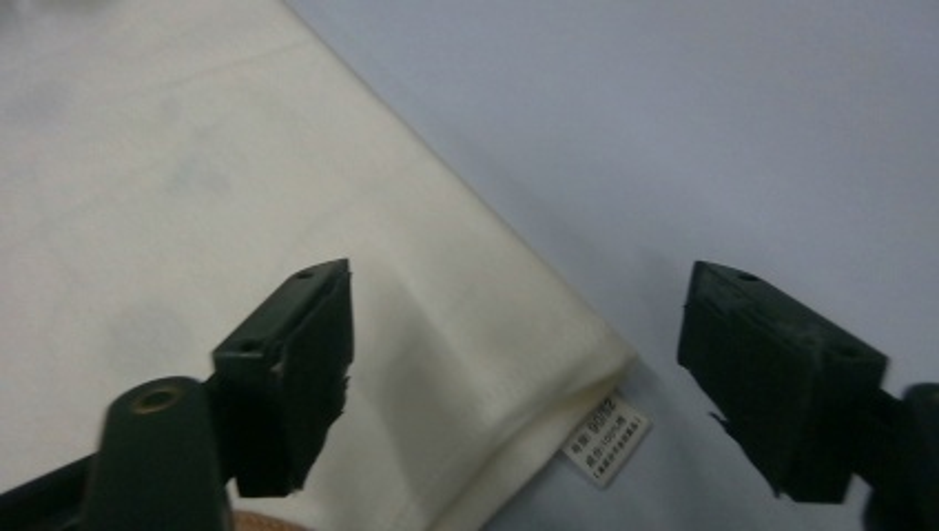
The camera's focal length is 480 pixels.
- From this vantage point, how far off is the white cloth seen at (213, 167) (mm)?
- Around 153 mm.
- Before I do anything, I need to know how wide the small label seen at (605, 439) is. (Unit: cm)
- It's about 1.2 cm across.
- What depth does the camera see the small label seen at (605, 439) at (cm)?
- Its depth is about 10.9 cm.
